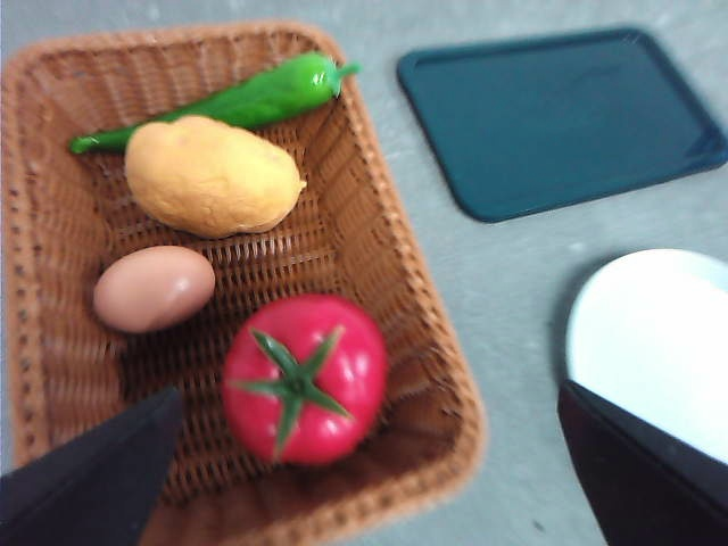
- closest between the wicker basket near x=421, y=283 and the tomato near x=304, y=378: the tomato
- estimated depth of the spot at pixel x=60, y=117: 303 mm
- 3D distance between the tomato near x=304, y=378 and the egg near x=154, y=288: 97 mm
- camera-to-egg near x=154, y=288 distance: 262 mm
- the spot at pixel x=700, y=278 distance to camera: 374 mm
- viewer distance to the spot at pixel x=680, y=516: 81 mm
